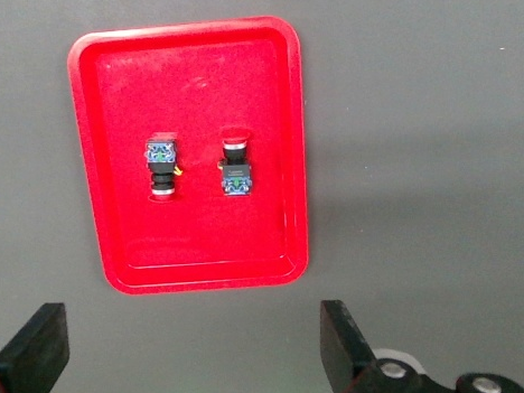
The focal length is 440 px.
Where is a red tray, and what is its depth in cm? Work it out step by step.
Pixel: (197, 94)
Edges: (181, 25), (207, 289)
Apparent size = √((207 - 181)² + (289 - 25)²) = 265 px
True size ≈ 33.6 cm
Depth = focal length × true size / apparent size = 440 × 33.6 / 265 = 55.8 cm
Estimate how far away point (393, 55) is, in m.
0.515
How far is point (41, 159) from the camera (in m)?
0.555
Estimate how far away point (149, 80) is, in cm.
52.7
